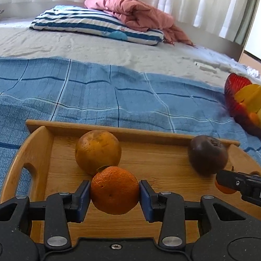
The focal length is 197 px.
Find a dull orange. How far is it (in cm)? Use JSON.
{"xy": [98, 151], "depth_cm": 20.8}
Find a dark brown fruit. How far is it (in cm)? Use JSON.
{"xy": [207, 154], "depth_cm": 24.7}
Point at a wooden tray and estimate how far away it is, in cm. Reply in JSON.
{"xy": [37, 152], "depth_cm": 22.0}
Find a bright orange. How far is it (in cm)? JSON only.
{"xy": [114, 194], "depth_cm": 12.9}
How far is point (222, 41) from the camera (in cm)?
145.5
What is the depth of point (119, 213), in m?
0.133
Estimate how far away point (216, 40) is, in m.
1.454
